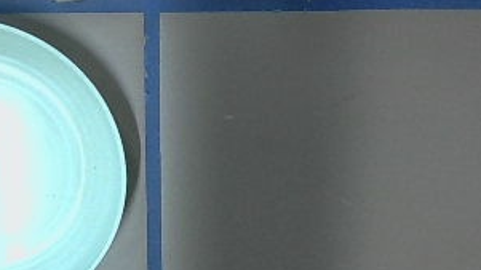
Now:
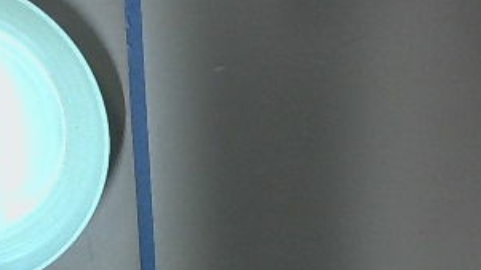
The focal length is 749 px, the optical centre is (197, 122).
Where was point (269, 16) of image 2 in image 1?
[277, 71]
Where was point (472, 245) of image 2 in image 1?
out of view
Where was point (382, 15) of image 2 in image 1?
[382, 73]
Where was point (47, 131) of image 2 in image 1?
[66, 171]
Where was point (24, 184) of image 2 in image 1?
[42, 220]
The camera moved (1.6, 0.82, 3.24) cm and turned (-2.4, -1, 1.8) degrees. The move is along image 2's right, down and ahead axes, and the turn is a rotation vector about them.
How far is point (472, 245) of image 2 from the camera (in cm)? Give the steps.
In image 1: out of view, so can't triangulate
Depth by eye ≈ 49.3 cm
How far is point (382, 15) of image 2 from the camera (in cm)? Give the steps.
In image 1: (382, 73)
Lens distortion: small
Without the rotation = (382, 73) rotated by (2.4, 1, -1.8) degrees = (395, 35)
Disparity in y = 35 - 15 = 20 px
Pixels from centre = 35 - 122 = -87 px
Depth = (focal length × move down - pixels from centre × move ahead) / disparity = (749 × 0.82 - (-87) × 3.24) / 20 = (614.18 - (-281.88)) / 20 = 896.06 / 20 = 44.8 cm
